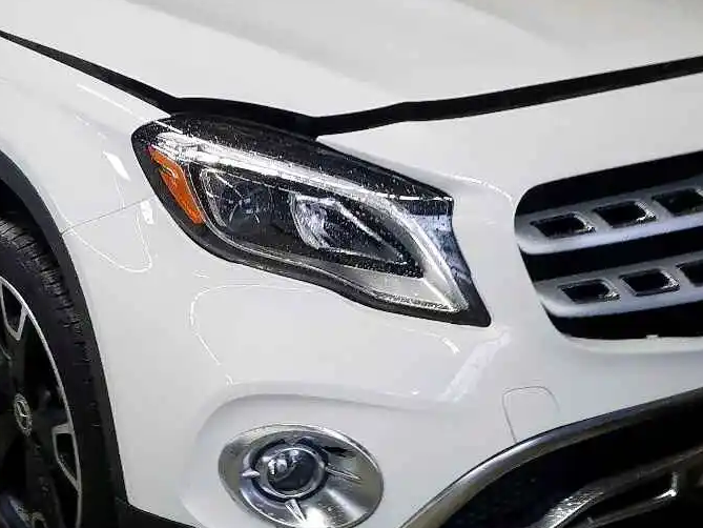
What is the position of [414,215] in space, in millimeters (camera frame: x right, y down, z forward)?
(79, -63, 1691)

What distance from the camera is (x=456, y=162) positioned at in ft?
5.56

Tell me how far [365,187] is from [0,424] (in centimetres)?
95

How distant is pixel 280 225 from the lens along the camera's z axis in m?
1.73

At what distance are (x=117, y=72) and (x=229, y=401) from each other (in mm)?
527

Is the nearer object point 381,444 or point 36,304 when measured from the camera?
point 381,444

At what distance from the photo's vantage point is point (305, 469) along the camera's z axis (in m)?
1.74

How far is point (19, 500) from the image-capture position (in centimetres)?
233

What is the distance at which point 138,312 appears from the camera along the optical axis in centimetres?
178

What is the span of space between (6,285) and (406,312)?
0.76 m

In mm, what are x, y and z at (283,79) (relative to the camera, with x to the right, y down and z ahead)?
(-93, -249, 1766)

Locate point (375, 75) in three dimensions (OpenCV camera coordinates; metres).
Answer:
(0.03, -0.25, 1.78)

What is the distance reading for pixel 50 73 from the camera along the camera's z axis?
199cm

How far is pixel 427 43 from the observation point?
6.19 feet

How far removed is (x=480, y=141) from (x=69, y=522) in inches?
37.4

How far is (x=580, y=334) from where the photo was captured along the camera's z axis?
5.74 feet

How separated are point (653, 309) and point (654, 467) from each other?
0.22 m

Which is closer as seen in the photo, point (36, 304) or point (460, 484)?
point (460, 484)

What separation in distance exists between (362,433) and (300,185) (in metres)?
0.33

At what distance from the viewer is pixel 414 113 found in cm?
174
